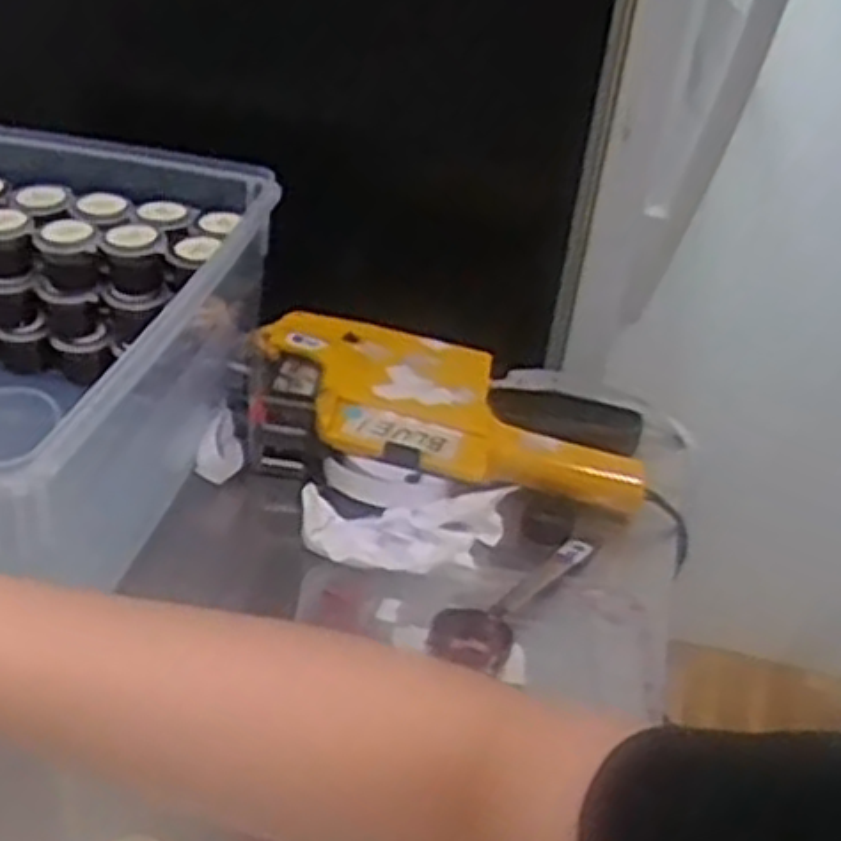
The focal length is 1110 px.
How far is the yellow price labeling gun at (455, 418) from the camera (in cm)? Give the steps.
Edge pixels: (261, 392), (646, 470)
Actual size: about 23.1 cm
Apparent size = sqrt((646 - 261)^2 + (470 - 392)^2) = 393 px
Depth = focal length * actual size / apparent size = 1110 * 23.1 / 393 = 65.2 cm
